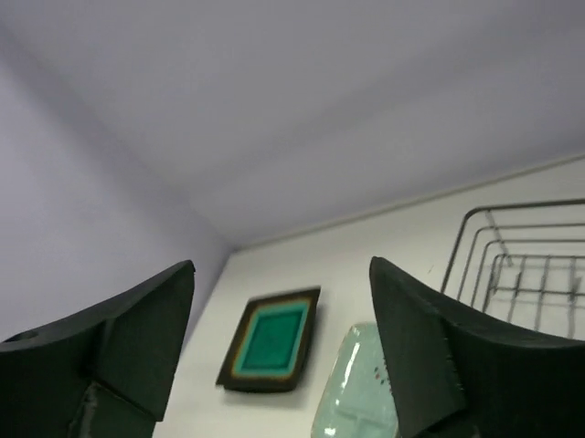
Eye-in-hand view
(1) depth of the pale mint-green oblong plate at (362,383)
Solution: Approx. 56.7 cm.
(2) Find the distance between the spot at pixel (172,419) and the camera.
Solution: Approx. 77.6 cm.
(3) Report the depth value at the spot at pixel (300,263).
Solution: Approx. 90.5 cm.
